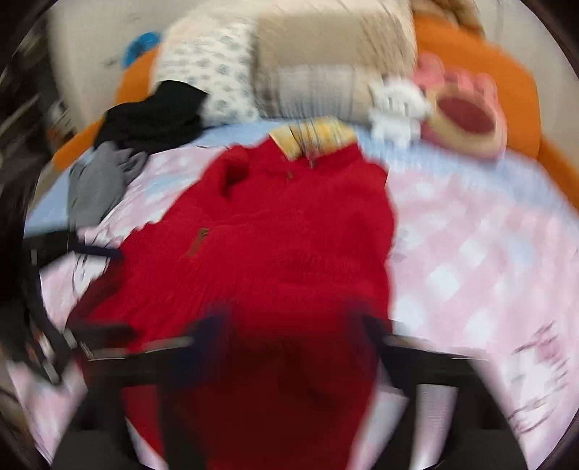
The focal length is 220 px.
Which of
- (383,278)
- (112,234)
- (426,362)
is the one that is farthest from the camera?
(112,234)

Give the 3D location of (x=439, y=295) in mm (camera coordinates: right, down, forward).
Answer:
(149, 54, 177)

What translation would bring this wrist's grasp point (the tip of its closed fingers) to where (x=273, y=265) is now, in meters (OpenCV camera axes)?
(-0.015, -0.014, 0.068)

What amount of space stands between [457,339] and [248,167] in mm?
368

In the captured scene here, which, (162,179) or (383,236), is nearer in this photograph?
(383,236)

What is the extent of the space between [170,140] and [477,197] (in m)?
0.727

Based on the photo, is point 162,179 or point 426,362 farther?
point 162,179

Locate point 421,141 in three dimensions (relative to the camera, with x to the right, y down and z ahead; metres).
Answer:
(0.345, -0.258, 0.461)

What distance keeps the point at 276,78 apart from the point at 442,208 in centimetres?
49.8

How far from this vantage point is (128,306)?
18.3 cm

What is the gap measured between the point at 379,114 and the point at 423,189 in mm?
255

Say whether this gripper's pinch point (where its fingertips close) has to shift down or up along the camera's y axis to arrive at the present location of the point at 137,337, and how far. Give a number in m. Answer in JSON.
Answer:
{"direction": "down", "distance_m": 0.057}

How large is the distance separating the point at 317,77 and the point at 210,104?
0.985 ft

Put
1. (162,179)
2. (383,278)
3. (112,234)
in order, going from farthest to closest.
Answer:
(162,179)
(112,234)
(383,278)

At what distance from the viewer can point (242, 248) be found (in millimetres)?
211

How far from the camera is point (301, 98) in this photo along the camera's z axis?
1.595 feet

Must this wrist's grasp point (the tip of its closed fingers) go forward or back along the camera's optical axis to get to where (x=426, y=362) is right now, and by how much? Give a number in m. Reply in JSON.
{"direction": "back", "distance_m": 0.071}

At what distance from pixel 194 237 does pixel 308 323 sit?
14.7cm

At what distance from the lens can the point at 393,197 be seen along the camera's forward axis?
28.3 centimetres

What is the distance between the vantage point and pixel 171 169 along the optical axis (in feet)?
1.331

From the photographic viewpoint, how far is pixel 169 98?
464mm

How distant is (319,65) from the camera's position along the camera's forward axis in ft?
1.346

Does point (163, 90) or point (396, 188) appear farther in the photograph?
point (163, 90)

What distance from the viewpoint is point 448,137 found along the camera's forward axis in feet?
1.320

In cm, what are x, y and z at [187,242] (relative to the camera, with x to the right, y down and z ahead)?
(-10.6, 0.2, 21.7)

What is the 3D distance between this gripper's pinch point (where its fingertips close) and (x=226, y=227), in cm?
13.1

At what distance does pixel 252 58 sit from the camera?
19.07 inches
